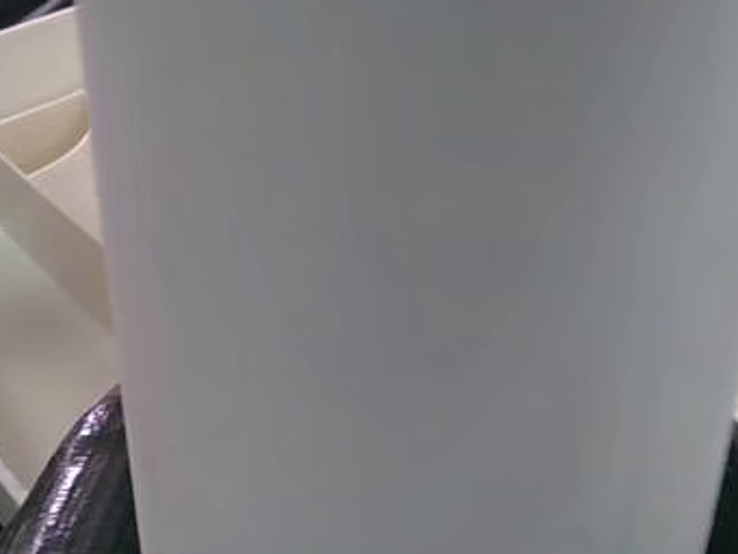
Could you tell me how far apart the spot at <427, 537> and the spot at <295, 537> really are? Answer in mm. ~8 millimetres
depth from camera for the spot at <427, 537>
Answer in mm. ~53 millimetres
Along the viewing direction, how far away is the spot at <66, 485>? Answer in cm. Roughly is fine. ~6 centimetres
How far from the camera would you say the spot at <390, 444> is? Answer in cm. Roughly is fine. ~5 centimetres
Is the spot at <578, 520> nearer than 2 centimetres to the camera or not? no
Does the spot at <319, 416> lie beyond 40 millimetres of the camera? yes
